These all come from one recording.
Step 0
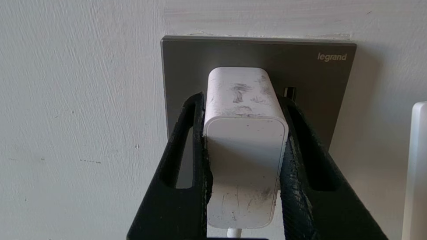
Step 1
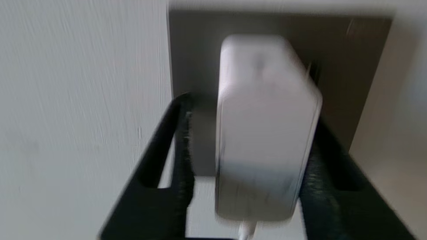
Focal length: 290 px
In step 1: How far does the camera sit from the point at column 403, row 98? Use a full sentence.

The point at column 403, row 98 is at a depth of 143 mm.

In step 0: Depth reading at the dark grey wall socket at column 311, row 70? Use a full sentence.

Measured from the camera, the dark grey wall socket at column 311, row 70 is 133 mm away.

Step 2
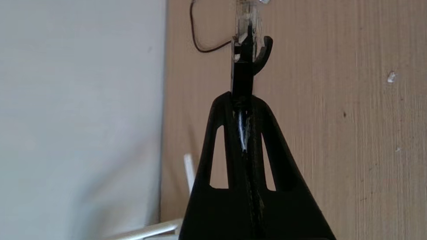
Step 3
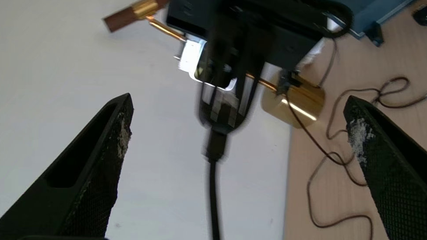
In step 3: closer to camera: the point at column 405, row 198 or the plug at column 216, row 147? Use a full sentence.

For the point at column 405, row 198 versus the plug at column 216, row 147, closer to the camera is the point at column 405, row 198.

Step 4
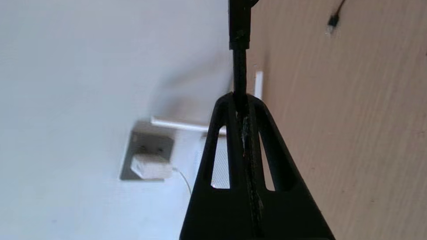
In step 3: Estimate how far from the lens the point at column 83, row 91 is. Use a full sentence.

Measured from the camera, the point at column 83, row 91 is 532 mm away.

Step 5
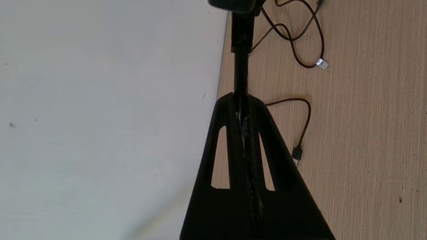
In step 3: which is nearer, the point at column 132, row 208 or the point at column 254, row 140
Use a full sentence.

Between the point at column 132, row 208 and the point at column 254, row 140, the lens is nearest to the point at column 132, row 208.

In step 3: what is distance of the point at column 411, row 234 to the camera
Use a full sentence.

The z-distance from the camera to the point at column 411, row 234 is 79 mm.

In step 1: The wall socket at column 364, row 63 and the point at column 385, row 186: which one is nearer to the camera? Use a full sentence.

Of the two, the wall socket at column 364, row 63 and the point at column 385, row 186, the one nearest the camera is the wall socket at column 364, row 63.

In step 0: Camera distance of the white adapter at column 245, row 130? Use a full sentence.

The white adapter at column 245, row 130 has a depth from the camera of 96 mm.

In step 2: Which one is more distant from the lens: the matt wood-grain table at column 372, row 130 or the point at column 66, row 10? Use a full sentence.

Of the matt wood-grain table at column 372, row 130 and the point at column 66, row 10, the more distant from the viewpoint is the point at column 66, row 10.

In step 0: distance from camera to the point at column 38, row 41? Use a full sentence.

From where the picture was taken, the point at column 38, row 41 is about 133 mm away.

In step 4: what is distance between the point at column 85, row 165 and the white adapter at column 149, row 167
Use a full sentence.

The estimated distance from the white adapter at column 149, row 167 to the point at column 85, row 165 is 101 mm.

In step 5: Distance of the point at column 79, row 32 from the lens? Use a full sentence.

The camera sees the point at column 79, row 32 at a depth of 399 mm.

